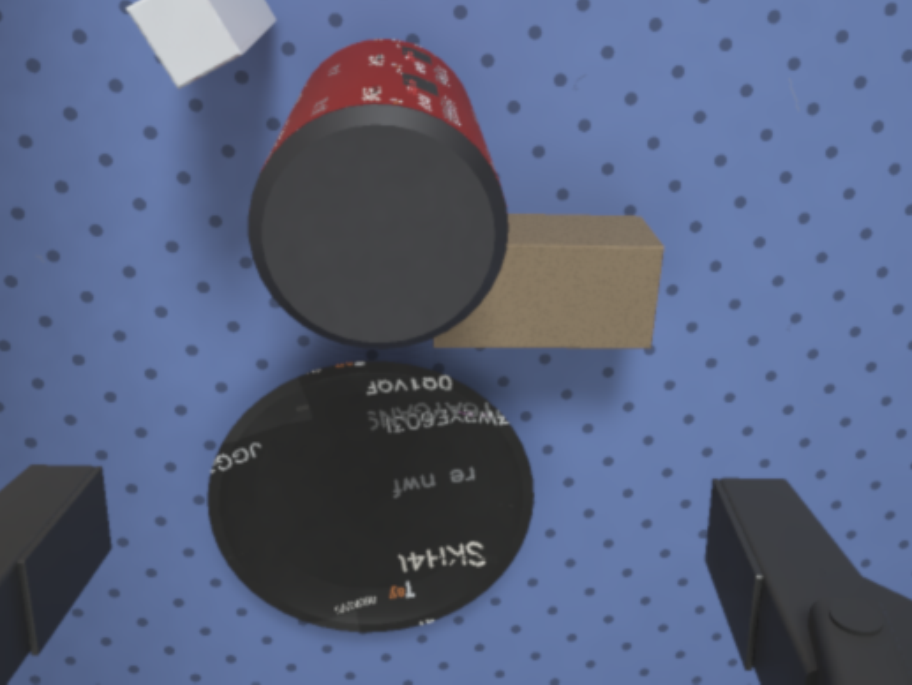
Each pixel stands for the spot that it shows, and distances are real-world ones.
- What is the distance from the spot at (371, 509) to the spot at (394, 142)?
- 229 mm
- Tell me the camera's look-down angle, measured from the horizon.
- 63 degrees
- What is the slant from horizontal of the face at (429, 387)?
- 28 degrees
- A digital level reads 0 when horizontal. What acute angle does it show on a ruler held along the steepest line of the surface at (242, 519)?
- 27 degrees
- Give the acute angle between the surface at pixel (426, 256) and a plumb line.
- 90 degrees
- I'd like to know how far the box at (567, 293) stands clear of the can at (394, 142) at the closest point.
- 5 mm
